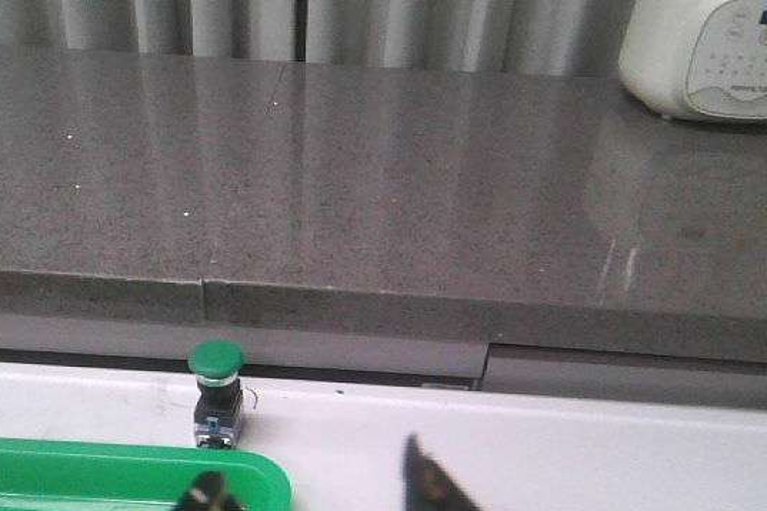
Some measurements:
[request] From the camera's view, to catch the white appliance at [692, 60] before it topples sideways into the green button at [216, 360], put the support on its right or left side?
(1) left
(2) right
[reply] (1)
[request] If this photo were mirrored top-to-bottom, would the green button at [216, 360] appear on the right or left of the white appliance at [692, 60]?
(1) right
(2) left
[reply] (2)
